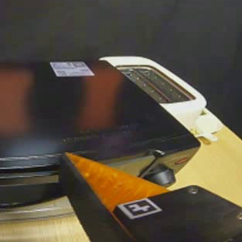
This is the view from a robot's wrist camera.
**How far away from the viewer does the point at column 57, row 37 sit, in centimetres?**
It's 76.0 cm away.

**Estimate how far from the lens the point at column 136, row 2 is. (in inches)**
Its depth is about 31.8 in.

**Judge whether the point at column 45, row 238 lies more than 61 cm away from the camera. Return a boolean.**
false

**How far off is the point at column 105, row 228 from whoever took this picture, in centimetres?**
9.6 cm from the camera.

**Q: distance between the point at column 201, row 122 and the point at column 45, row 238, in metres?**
roughly 0.466 m

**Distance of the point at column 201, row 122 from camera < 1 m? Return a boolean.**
true

